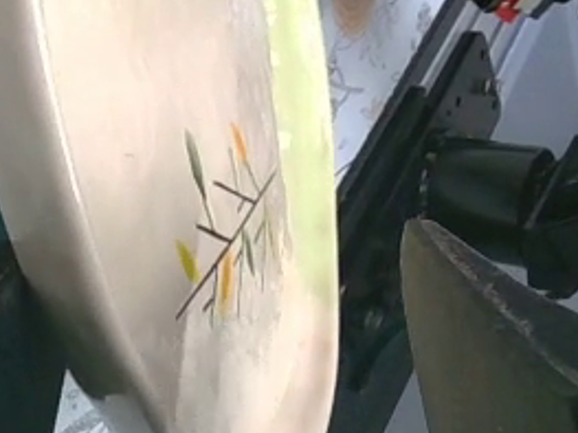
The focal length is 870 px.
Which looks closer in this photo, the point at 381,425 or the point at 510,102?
the point at 381,425

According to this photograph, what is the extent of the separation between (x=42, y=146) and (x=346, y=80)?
0.294 meters

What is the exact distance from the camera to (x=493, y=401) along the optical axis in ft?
0.319

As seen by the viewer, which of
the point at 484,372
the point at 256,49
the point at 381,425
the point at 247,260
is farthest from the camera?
the point at 381,425

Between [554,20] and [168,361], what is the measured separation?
55.5 cm

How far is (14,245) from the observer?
0.113 metres

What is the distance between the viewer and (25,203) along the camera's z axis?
0.357 ft

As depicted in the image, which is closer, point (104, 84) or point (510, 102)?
point (104, 84)

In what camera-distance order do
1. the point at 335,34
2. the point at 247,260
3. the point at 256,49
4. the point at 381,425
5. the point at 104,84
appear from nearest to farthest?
1. the point at 104,84
2. the point at 247,260
3. the point at 256,49
4. the point at 335,34
5. the point at 381,425

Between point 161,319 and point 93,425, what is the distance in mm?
164

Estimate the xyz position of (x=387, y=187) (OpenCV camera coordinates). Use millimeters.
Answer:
(49, -15, 433)

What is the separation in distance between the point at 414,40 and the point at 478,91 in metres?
0.079

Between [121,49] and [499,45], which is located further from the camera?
[499,45]

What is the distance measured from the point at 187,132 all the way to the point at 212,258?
0.025 metres

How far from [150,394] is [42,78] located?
0.050 meters

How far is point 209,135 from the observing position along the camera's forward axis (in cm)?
17.6

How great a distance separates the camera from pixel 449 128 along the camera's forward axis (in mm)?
470

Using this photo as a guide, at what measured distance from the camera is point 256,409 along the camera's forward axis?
7.39 inches

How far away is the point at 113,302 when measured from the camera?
0.389 ft

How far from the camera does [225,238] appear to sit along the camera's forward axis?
17.8 cm

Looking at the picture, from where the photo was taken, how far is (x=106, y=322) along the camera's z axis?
0.119 m

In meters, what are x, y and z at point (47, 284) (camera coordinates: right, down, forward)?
(-0.032, 0.009, 0.115)

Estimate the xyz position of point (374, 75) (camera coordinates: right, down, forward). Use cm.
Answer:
(4.1, -6.8, 41.2)
